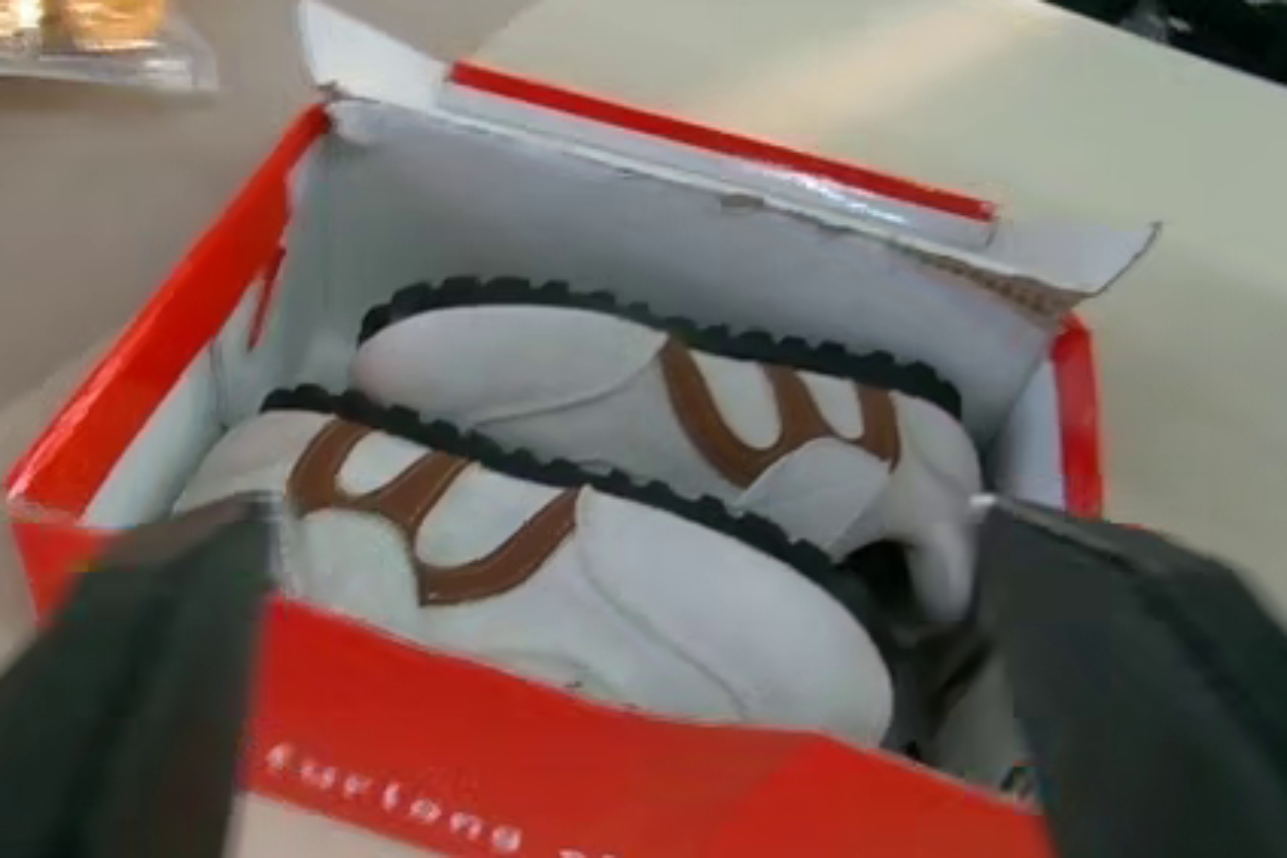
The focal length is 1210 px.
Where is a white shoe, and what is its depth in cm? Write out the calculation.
Position in the image: (576, 588)
Opposite edges: (200, 468), (894, 687)
Size in pixels = √((894 - 200)² + (687 - 468)²) = 728 px
Physical size ≈ 15.2 cm
Depth = focal length · physical size / size in pixels = 1210 · 15.2 / 728 = 25.3 cm
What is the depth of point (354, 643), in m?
0.208
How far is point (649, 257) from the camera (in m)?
0.301
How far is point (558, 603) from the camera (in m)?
0.234
